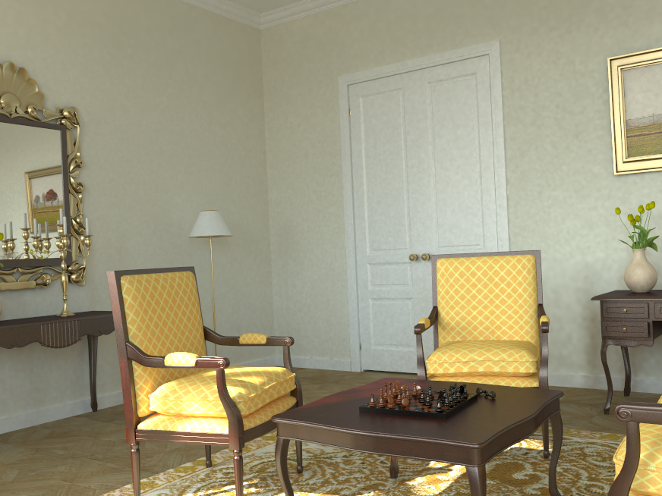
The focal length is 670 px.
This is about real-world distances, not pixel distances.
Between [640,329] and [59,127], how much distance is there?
428cm

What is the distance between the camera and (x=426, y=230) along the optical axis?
595 centimetres

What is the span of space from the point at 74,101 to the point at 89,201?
0.77m

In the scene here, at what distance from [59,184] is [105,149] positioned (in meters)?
0.55

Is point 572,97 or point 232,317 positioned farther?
point 232,317

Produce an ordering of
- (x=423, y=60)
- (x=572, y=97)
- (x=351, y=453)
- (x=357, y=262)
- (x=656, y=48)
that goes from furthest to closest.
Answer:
1. (x=357, y=262)
2. (x=423, y=60)
3. (x=572, y=97)
4. (x=656, y=48)
5. (x=351, y=453)

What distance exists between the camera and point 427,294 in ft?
19.5

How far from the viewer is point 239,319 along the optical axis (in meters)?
6.58

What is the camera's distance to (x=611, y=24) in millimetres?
4994

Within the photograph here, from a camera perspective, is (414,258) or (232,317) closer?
(414,258)

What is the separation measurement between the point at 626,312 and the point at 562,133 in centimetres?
164

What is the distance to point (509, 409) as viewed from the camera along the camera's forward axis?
8.30ft

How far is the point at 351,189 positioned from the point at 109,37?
2448 mm

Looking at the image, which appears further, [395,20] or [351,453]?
[395,20]

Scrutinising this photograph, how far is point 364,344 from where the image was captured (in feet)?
20.8

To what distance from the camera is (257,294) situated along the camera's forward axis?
6811 millimetres

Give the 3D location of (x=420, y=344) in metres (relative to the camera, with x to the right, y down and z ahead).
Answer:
(0.49, 0.54, 3.71)

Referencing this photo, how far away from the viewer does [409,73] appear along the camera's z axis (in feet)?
19.7

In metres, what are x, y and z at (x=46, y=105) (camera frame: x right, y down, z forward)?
(-2.10, -1.06, 5.05)

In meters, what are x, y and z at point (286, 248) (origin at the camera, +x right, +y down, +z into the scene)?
(-0.45, 0.00, 6.88)

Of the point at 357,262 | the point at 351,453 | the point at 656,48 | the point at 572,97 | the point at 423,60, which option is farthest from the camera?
the point at 357,262

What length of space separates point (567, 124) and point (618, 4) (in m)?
0.93

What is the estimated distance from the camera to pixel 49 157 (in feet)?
16.4
